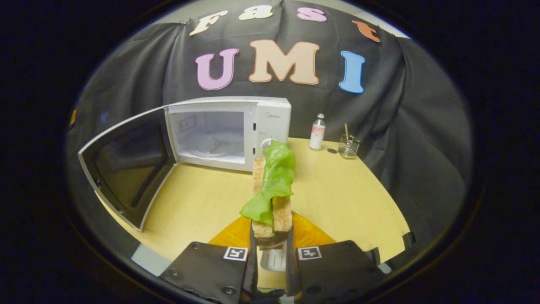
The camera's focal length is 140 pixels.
What distance separates the spot at pixel (216, 197) from the microwave at (270, 120) (cm)?
Answer: Around 27.6cm.
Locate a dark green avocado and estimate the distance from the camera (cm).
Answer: I can't tell, because I don't see any dark green avocado.
